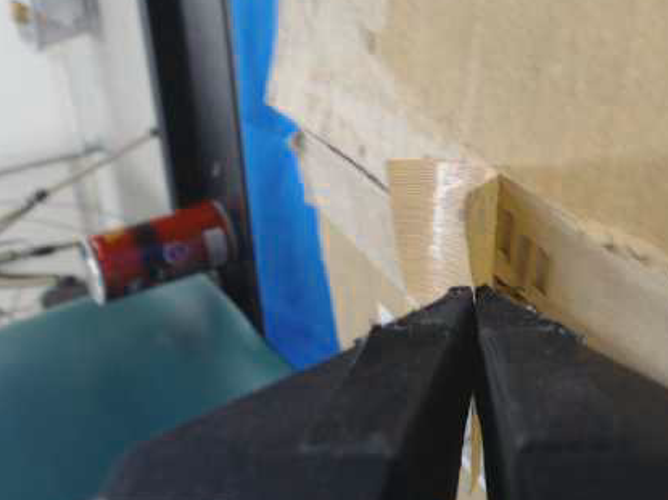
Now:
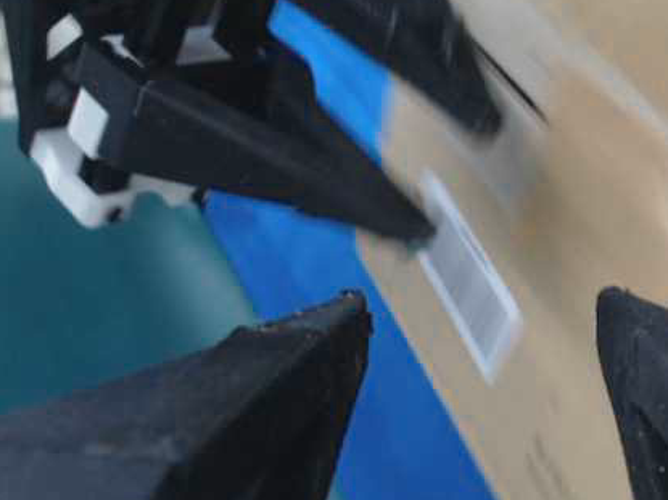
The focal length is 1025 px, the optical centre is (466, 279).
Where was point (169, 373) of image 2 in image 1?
on the gripper
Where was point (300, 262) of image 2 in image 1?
hidden
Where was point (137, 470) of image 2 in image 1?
on the gripper
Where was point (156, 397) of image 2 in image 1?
on the gripper
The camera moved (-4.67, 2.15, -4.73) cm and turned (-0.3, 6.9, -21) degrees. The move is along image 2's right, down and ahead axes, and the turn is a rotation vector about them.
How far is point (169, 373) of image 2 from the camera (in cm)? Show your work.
In image 1: it moves with the camera, so can't triangulate
Estimated depth ≈ 9.8 cm
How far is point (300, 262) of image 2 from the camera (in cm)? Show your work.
In image 1: hidden, so can't triangulate
Estimated depth ≈ 65.2 cm
